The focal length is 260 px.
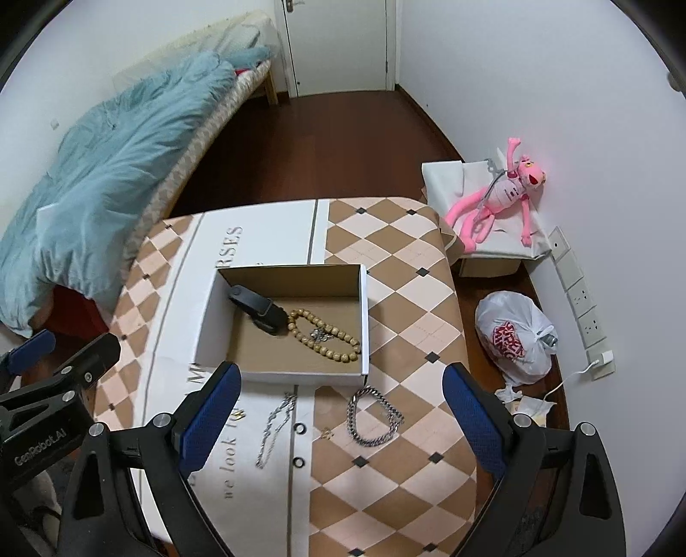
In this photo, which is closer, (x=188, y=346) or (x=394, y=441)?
(x=394, y=441)

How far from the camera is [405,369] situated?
0.958 feet

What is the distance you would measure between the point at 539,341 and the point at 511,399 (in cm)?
19.6

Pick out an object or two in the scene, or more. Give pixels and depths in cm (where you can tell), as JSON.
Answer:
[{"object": "box", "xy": [365, 300], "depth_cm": 26.1}, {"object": "table", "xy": [399, 266], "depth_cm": 36.3}, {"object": "chunky chain", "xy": [374, 416]}]

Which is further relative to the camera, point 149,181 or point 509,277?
point 509,277

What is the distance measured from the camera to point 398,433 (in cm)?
25.6

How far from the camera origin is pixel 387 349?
0.306 metres

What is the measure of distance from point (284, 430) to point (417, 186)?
1.155m

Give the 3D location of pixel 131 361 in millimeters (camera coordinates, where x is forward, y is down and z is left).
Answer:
(308, 109, 328)

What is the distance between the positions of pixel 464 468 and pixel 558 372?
0.641 meters

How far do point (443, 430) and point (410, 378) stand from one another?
0.242ft

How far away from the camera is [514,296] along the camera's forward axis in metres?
0.673

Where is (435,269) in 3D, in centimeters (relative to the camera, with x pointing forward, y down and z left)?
(35.4, -3.1, -13.3)

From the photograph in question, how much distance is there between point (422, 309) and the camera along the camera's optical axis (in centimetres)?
32.7

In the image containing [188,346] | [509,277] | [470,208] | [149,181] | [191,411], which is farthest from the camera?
[509,277]

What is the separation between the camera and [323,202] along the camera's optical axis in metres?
0.436

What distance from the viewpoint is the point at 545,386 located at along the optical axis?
24.27 inches

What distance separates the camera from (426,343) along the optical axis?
30.5cm
